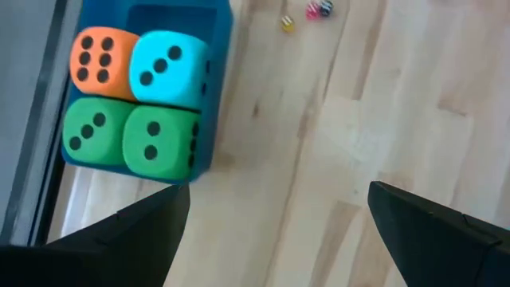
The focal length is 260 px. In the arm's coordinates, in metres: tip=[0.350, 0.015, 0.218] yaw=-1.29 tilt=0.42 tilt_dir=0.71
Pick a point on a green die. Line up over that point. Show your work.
Green die: pixel (96, 115)
Spot straight below the gripper: (298, 165)
Gap right in the image ≈ -0.232 m
Gap up in the image ≈ 0.063 m
Image right, in the arm's axes = (cos(yaw), sin(yaw)) = (cos(-1.29), sin(-1.29)) = (0.277, -0.961)
Image up, in the arm's axes = (-sin(yaw), cos(yaw)) = (0.961, 0.277)
Move = gap right × image right + gap up × image up = -0.232 × (0.277, -0.961) + 0.063 × (0.961, 0.277) = (-0.004, 0.240) m
Target = tip + move = (0.350, 0.015) + (-0.004, 0.240) = (0.346, 0.255) m
Distance to move = √((-0.004)² + 0.240²) = 0.240 m
Lined up already (within 0.02 m)? 0.240 ≥ 0.02, so no
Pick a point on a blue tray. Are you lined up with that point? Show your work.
Blue tray: pixel (199, 18)
Spot straight below the gripper: (298, 165)
Gap right in the image ≈ -0.136 m
Gap up in the image ≈ 0.208 m
Image right, in the arm's axes = (cos(yaw), sin(yaw)) = (cos(-1.29), sin(-1.29)) = (0.277, -0.961)
Image up, in the arm's axes = (-sin(yaw), cos(yaw)) = (0.961, 0.277)
Move = gap right × image right + gap up × image up = -0.136 × (0.277, -0.961) + 0.208 × (0.961, 0.277) = (0.162, 0.188) m
Target = tip + move = (0.350, 0.015) + (0.162, 0.188) = (0.512, 0.203) m
Distance to move = √(0.162² + 0.188²) = 0.248 m
Lined up (within 0.02 m)? 0.248 ≥ 0.02, so no
